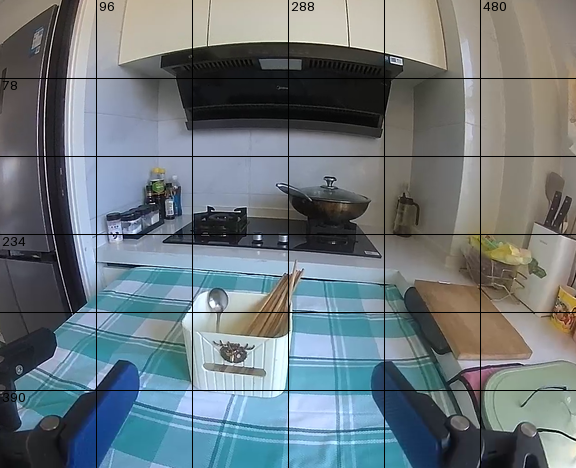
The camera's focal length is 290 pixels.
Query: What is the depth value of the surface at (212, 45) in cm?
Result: Approximately 84.6 cm.
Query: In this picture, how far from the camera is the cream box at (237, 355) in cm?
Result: It's roughly 37.3 cm from the lens.
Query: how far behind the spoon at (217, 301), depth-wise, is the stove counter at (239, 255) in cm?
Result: I'd say 38.6 cm.
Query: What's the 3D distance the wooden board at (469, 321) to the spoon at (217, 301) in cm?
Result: They're about 53.1 cm apart.
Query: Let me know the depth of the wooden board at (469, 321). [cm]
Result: Roughly 51.0 cm.
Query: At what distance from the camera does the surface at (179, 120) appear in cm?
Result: Depth: 128.3 cm.
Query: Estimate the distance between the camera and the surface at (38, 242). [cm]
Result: Estimated at 79.2 cm.
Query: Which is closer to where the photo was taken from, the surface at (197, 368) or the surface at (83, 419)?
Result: The surface at (83, 419).
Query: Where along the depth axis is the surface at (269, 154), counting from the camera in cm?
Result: Around 132.3 cm.
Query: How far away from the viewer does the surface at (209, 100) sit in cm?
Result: I'd estimate 111.0 cm.
